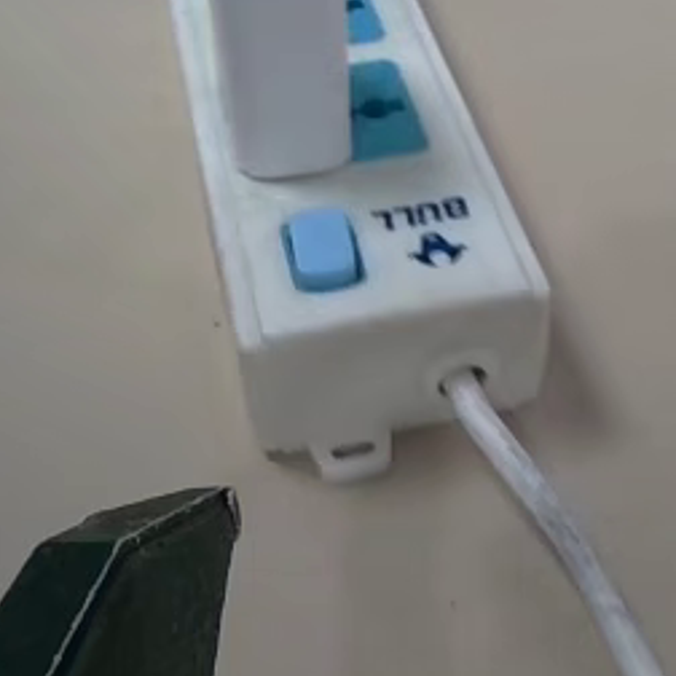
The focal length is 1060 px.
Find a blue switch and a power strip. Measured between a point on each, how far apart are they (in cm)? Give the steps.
Blue switch: at (323, 256), depth ≈ 18.5 cm
Power strip: at (382, 277), depth ≈ 18.7 cm
Offset across the image ≈ 1.1 cm
Depth offset = 18.7 - 18.5 = 0.2 cm
Straight-line distance = √(offset across the image² + depth offset²) = √(1.1² + 0.2²) = 1.1 cm
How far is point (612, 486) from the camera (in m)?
0.208
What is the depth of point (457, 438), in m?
0.214
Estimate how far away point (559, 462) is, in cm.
21.1
